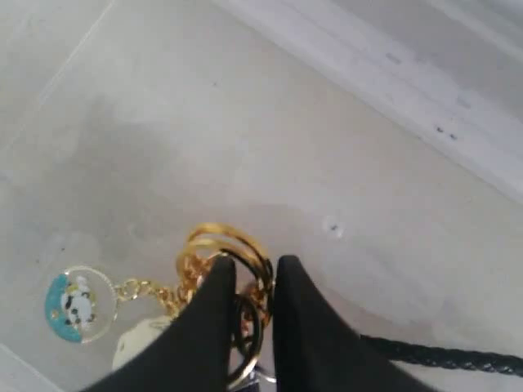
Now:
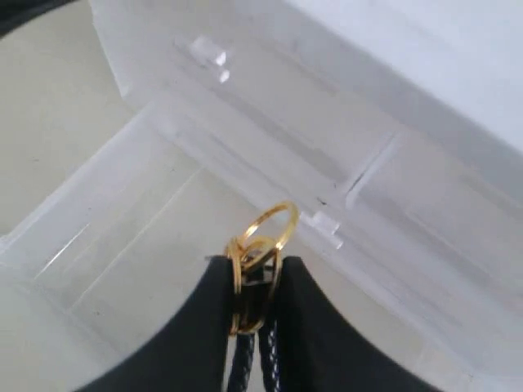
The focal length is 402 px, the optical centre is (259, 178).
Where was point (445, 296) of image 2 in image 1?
out of view
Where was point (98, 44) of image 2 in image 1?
out of view
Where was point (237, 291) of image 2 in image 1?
on the gripper
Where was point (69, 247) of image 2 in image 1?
out of view
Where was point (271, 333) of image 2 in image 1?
on the gripper
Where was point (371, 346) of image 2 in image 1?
on the gripper
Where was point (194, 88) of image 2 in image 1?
out of view
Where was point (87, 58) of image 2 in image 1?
out of view
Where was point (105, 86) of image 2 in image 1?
out of view
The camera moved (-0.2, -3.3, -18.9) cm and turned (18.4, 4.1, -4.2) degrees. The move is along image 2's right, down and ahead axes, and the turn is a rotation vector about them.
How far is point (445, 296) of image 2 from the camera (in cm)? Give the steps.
Same point in image 1: out of view, so can't triangulate
Depth: about 23.7 cm
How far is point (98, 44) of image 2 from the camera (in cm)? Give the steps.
Same point in image 1: out of view, so can't triangulate
Depth: about 41.6 cm
